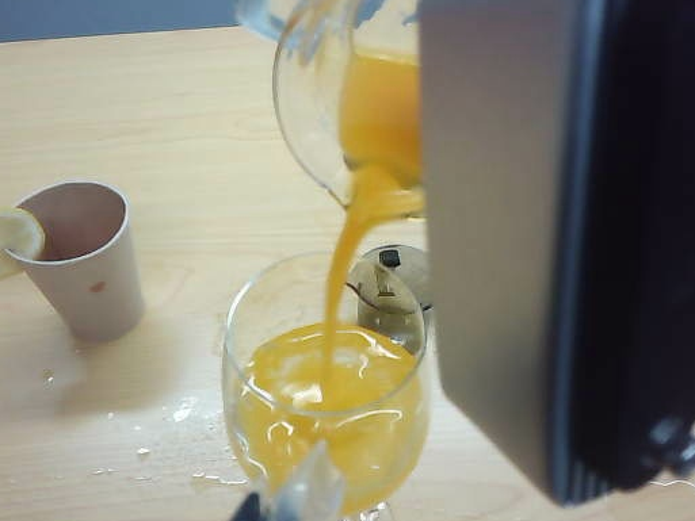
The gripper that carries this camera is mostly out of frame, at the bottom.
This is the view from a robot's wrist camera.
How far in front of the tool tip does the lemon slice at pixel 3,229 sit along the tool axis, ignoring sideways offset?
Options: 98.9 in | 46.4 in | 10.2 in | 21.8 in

10.2 in

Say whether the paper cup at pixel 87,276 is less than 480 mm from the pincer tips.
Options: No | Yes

Yes

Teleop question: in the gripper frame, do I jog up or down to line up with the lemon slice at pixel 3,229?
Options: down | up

down

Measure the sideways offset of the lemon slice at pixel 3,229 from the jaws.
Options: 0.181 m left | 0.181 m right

0.181 m left

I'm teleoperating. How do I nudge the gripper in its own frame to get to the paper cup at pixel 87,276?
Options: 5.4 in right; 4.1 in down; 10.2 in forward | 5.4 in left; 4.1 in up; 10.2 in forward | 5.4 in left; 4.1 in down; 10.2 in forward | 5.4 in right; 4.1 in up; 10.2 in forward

5.4 in left; 4.1 in down; 10.2 in forward

